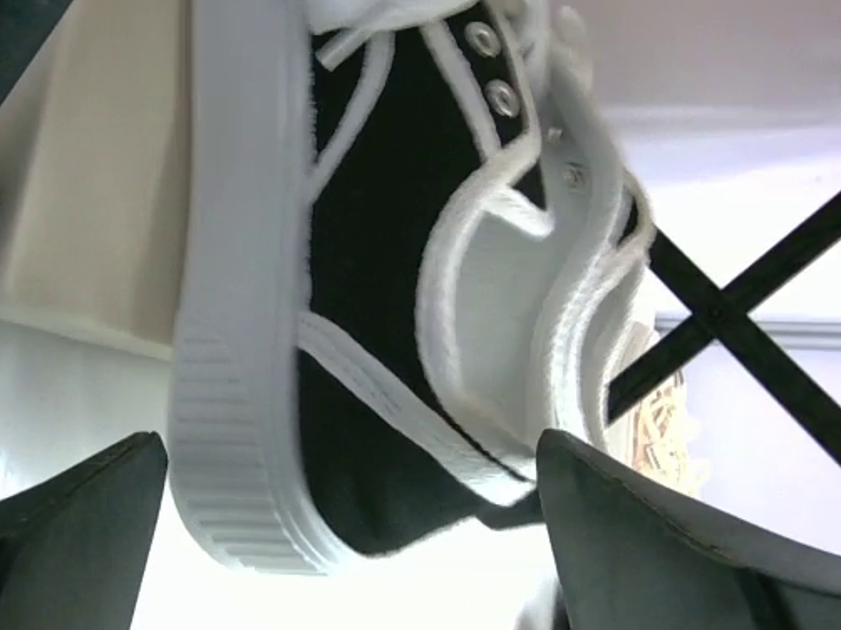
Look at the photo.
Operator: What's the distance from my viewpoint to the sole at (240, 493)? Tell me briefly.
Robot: 5.6 inches from the camera.
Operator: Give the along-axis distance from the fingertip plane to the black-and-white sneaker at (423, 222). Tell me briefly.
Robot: That'd be 1.0 inches.
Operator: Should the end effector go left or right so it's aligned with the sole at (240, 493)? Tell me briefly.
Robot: Left, judging by the image.
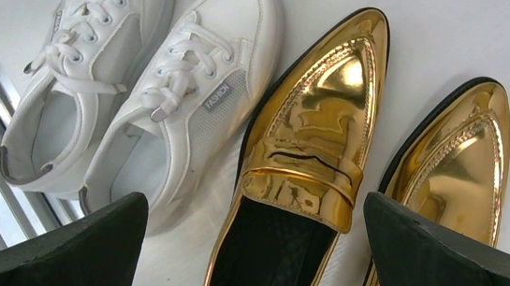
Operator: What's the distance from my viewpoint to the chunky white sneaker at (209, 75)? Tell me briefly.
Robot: 10.9 inches from the camera.
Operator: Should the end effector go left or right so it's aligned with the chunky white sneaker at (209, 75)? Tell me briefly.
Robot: Left, judging by the image.
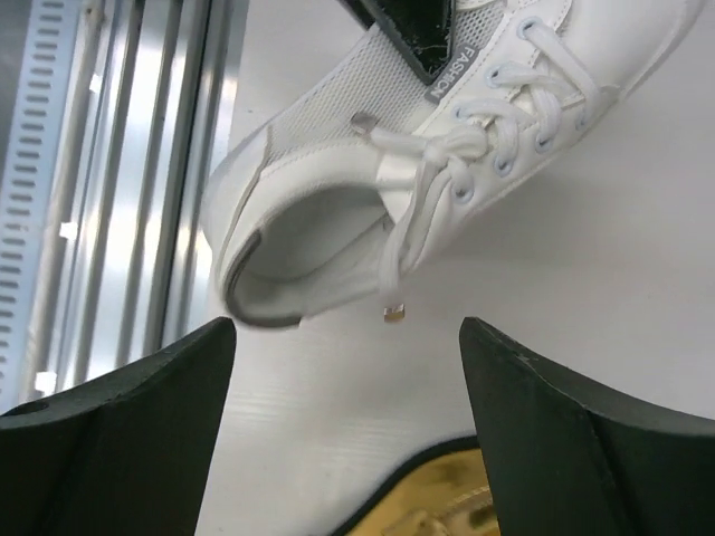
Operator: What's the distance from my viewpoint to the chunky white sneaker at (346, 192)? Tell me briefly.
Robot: 6.8 inches from the camera.
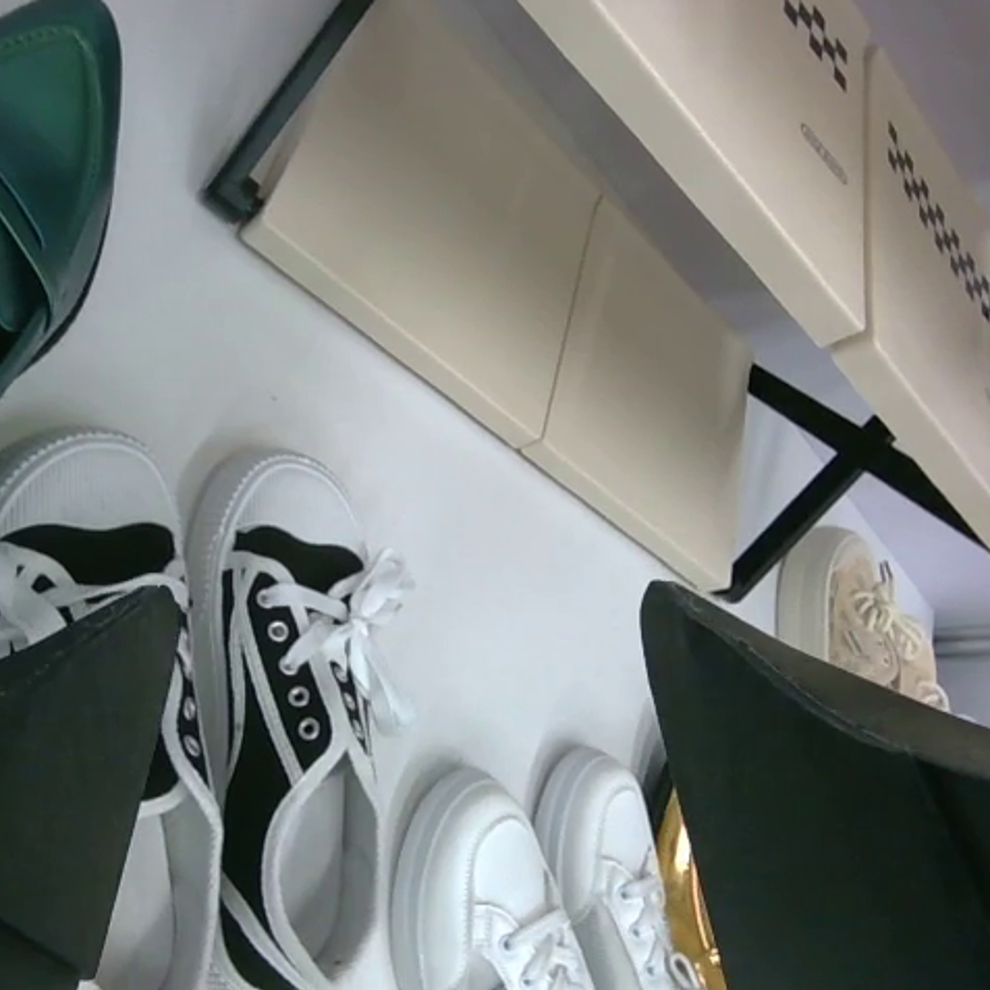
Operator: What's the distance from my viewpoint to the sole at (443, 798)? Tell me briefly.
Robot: 17.0 inches from the camera.
